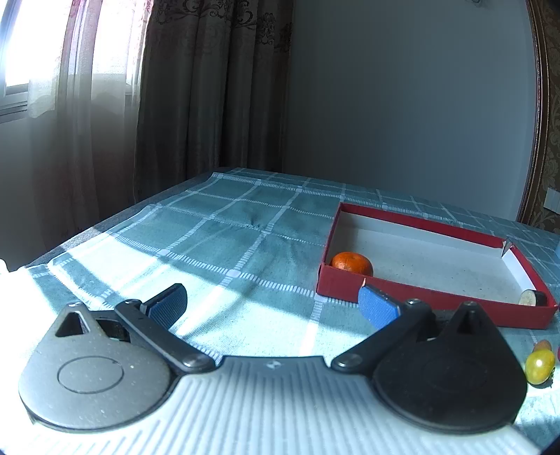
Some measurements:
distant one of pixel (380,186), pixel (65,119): pixel (380,186)
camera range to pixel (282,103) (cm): 122.0
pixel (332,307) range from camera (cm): 22.5
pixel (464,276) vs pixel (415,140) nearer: pixel (464,276)
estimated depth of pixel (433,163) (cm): 99.6
